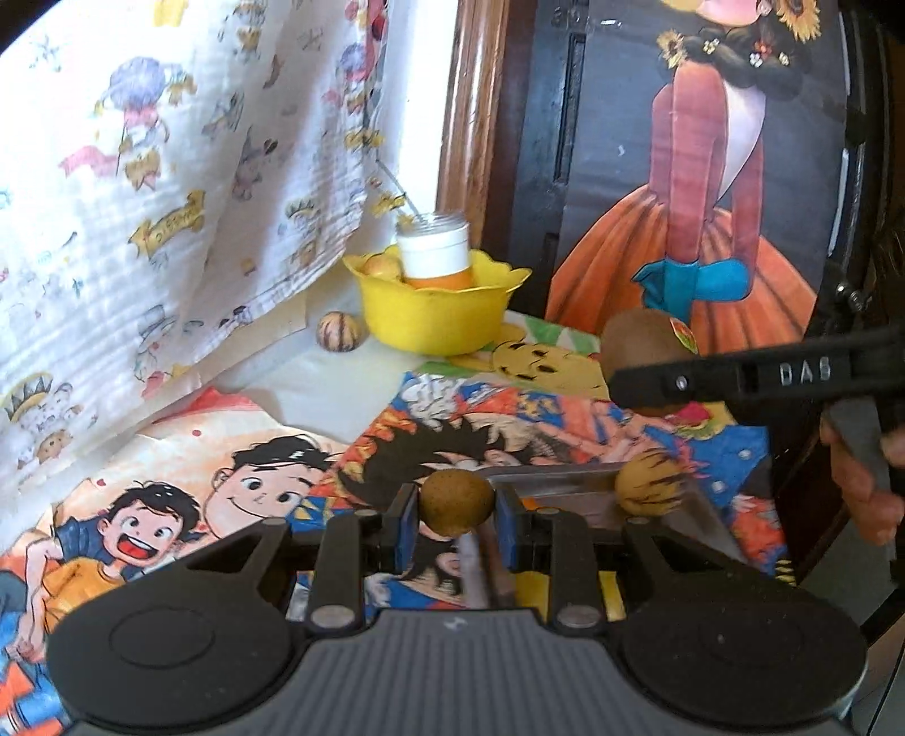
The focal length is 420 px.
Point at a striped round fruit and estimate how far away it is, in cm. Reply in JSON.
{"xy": [337, 332], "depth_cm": 46.5}
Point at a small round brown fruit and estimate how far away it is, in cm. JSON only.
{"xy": [455, 501], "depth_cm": 13.9}
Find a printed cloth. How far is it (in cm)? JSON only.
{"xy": [169, 198], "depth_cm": 19.4}
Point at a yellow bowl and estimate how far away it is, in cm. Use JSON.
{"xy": [435, 316], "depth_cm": 43.4}
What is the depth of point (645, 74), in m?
0.556
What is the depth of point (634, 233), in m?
0.712
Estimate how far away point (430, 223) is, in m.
0.431
